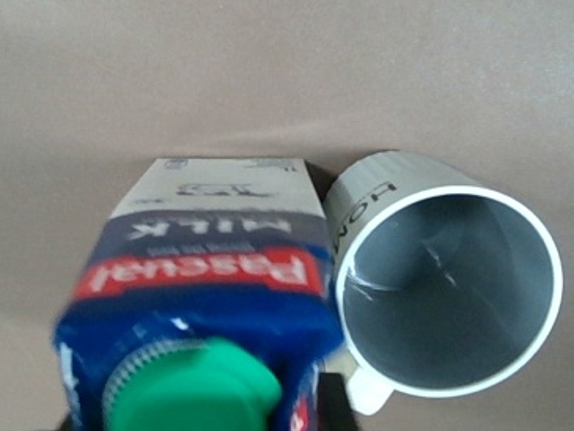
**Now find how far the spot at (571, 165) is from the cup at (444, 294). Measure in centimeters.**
9.5

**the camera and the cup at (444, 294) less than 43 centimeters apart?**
yes

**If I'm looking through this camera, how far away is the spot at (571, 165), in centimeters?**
30.7

